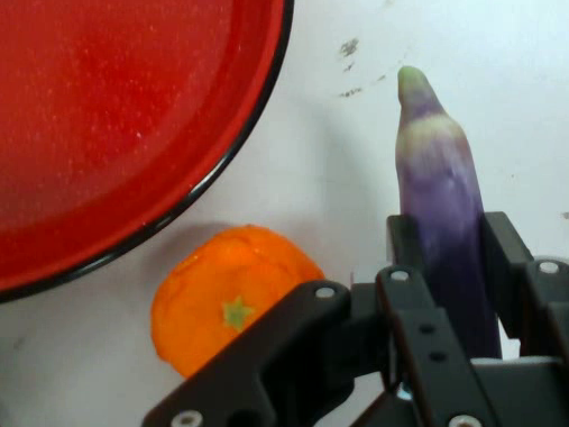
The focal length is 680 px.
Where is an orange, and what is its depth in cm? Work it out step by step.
Position in the image: (232, 293)
Edges: (153, 342), (289, 241)
Size in the image = sqrt((289 - 153)^2 + (342 - 241)^2) = 169 px
Actual size: about 5.3 cm
Distance from the camera = focal length * actual size / size in the image = 680 * 5.3 / 169 = 21.3 cm
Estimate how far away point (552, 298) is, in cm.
13.7
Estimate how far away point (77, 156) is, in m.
0.255
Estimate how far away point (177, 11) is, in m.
0.272
